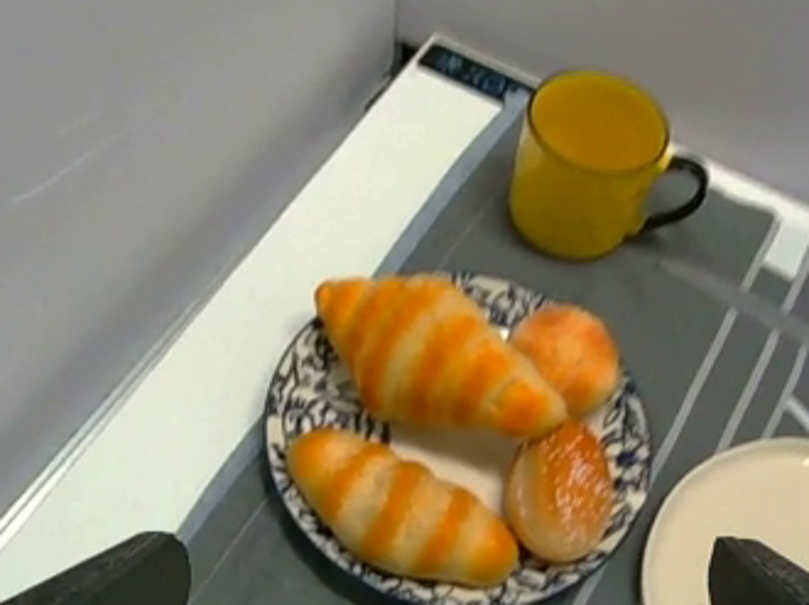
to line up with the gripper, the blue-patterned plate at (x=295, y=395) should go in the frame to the right.
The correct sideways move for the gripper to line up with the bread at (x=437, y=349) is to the left.
